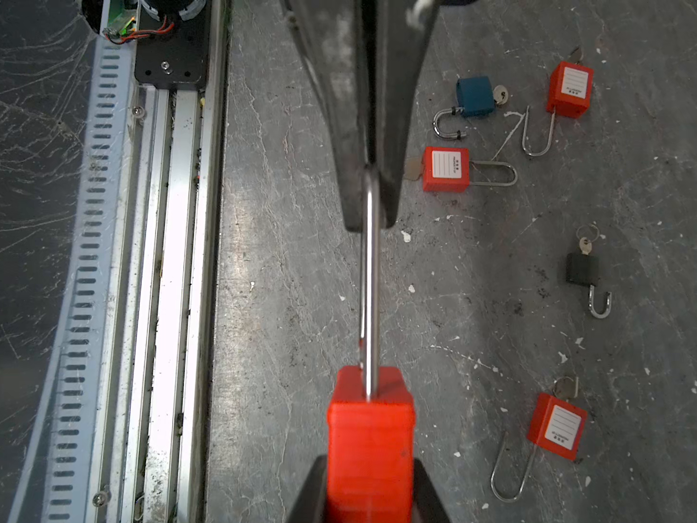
Prompt: If the camera's view of one object were obstructed by the other after lining them up, which would be doing the obstructing, the long steel shackle at (369, 299) or the metal rail at (166, 299)?
A. the metal rail
B. the long steel shackle
Response: B

Prompt: Would sliding the metal rail at (166, 299) a little leftward in the image bring it nearer to the red padlock at (370, 423)?
A. yes
B. no
Response: B

Prompt: If I tell someone standing where the camera is to look left of the long steel shackle at (369, 299) to find the metal rail at (166, 299), is that correct advice?
A. yes
B. no
Response: A

Prompt: Does `assert z(the metal rail at (166, 299)) >= z(the long steel shackle at (369, 299))` pass, with z the distance along the camera's optical axis?
A. no
B. yes
Response: B

Prompt: If y coordinates were measured upward from the bottom edge of the photo, which of the red padlock at (370, 423) or the long steel shackle at (369, 299) would have the larger y?
A. the long steel shackle
B. the red padlock
Response: A

Prompt: If the items were listed from top to bottom as they appear in the image, would the red padlock at (370, 423) come after the metal rail at (166, 299)?
A. no
B. yes
Response: B

